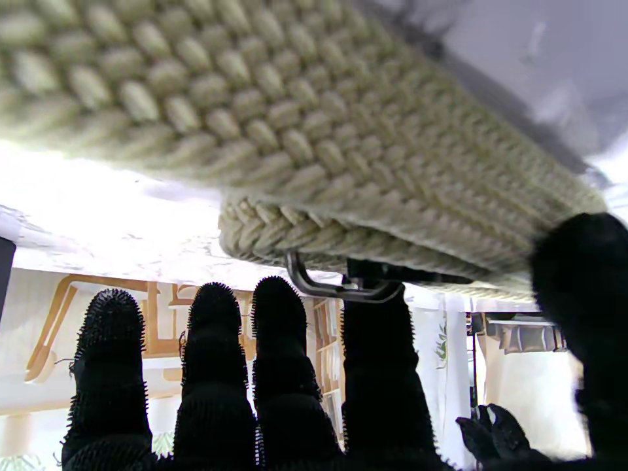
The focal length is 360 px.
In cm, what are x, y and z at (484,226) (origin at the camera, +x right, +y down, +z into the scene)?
(3.2, -0.2, 6.9)

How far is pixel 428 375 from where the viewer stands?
1.312 m

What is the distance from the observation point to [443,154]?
6.2 centimetres

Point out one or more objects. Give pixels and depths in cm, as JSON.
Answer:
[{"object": "belt", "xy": [306, 131], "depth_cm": 4.8}]

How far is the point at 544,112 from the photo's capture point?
0.078 meters

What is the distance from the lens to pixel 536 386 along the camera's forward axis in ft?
7.092

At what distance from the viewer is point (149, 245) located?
241 millimetres

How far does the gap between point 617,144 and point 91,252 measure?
0.318 m

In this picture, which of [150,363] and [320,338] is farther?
[320,338]

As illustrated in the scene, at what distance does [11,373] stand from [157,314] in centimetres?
21.9

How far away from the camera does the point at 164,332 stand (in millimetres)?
626

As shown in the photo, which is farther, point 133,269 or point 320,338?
point 320,338

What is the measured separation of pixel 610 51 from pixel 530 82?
1.2cm

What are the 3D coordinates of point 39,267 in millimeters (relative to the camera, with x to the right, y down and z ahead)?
(-302, 35, 372)

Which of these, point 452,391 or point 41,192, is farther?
point 452,391

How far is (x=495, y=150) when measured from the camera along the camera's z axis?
68 mm

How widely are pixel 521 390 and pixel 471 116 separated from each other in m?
2.519

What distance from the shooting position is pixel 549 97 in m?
0.077
